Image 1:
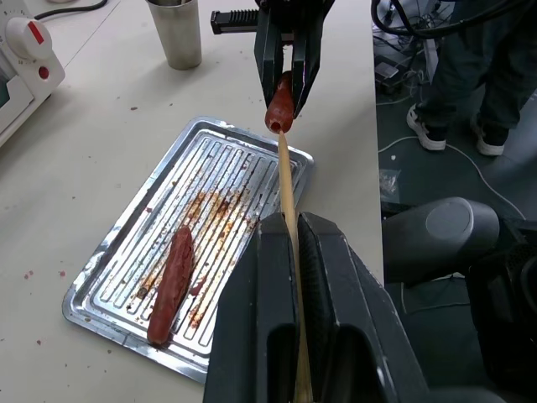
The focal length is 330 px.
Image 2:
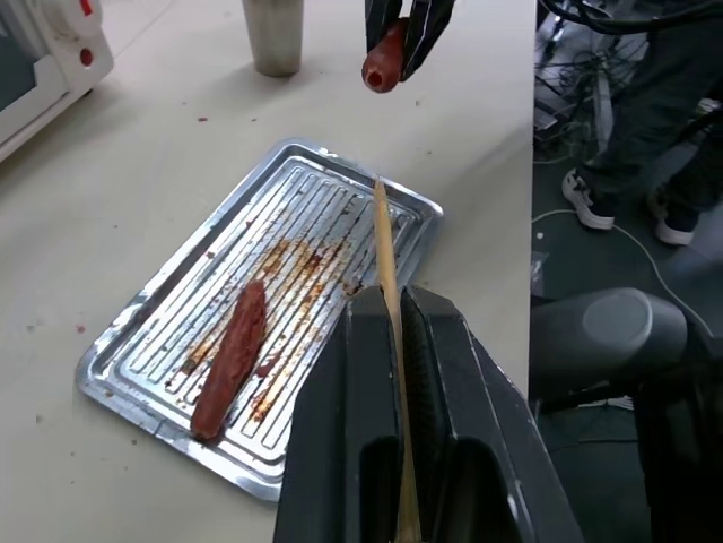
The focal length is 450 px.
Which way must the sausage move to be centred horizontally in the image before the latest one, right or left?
right
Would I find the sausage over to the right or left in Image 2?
left
